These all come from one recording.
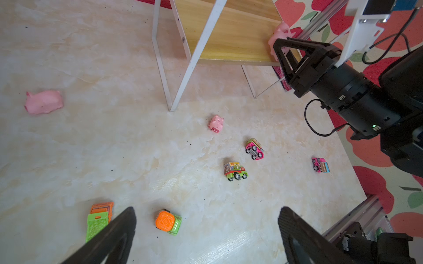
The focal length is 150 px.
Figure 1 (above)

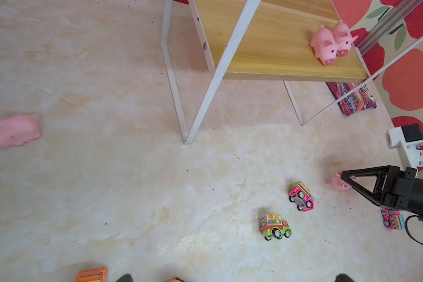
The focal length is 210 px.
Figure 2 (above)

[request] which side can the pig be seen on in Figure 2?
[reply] right
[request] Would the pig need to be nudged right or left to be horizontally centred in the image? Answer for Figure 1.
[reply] right
